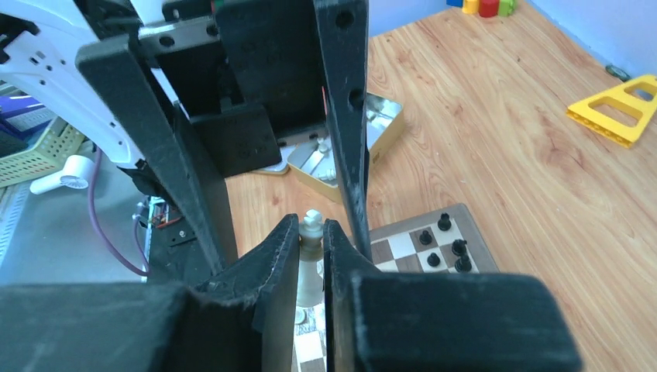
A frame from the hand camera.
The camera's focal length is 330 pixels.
Checking: how far is the spot at pixel (50,71) from the spot at pixel (552,134) in mm? No need to be exact. Use a full sentence.
Answer: The real-world distance between the spot at pixel (50,71) and the spot at pixel (552,134) is approximately 674 mm.
Could you figure out which of the spot at pixel (615,298) and the spot at pixel (566,15) is farther away? Use a full sentence.
Answer: Of the spot at pixel (615,298) and the spot at pixel (566,15), the camera is farther from the spot at pixel (566,15).
Kindly provide the distance between the spot at pixel (20,166) and the spot at pixel (615,298). Answer in mm. No need to be exact. Use a full sentence.
Answer: A string stretched from the spot at pixel (20,166) to the spot at pixel (615,298) would measure 1092 mm.
Of the spot at pixel (50,71) and the spot at pixel (167,25), which one is farther from the camera? Use a full sentence.
Answer: Checking the spot at pixel (167,25) against the spot at pixel (50,71), the farther from the camera turns out to be the spot at pixel (50,71).
